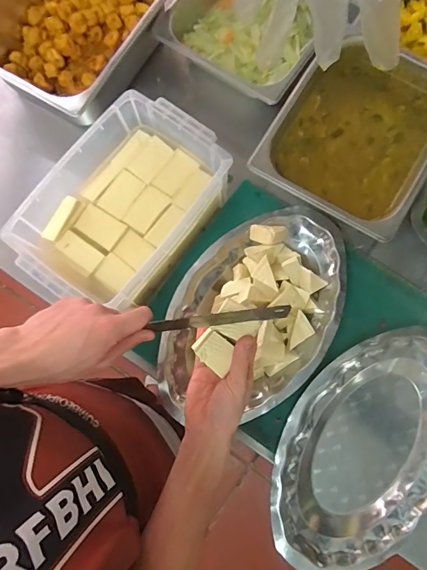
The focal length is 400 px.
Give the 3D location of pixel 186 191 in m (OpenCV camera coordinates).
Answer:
(-0.045, -0.161, 0.706)

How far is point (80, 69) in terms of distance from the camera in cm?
85.8

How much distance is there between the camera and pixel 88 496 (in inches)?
15.03

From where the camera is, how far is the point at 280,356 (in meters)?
0.601

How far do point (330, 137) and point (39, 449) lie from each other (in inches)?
26.82

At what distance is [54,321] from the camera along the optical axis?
41.3 cm

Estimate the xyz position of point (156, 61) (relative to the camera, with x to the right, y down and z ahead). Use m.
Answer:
(-0.115, -0.465, 0.869)

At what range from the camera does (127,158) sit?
726 millimetres

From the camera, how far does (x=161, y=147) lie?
2.392ft

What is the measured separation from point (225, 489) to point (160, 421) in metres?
1.041

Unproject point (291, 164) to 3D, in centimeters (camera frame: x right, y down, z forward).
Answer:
(14.6, -22.1, 73.4)

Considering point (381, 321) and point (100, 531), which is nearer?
point (100, 531)

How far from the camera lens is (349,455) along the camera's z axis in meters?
0.614

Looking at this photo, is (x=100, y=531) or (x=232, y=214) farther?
(x=232, y=214)

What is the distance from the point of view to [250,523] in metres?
1.490

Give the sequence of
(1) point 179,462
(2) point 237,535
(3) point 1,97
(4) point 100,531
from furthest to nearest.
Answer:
(2) point 237,535 → (3) point 1,97 → (1) point 179,462 → (4) point 100,531

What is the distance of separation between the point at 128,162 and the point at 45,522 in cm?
57.4

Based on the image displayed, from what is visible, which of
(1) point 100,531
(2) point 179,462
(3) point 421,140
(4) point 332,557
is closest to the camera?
(1) point 100,531

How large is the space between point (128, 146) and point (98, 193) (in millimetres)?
101

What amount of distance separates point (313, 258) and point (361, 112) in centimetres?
31.5

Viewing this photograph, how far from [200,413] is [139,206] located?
38.3 cm

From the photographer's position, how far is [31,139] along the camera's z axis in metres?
0.837

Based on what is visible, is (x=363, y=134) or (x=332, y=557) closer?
(x=332, y=557)
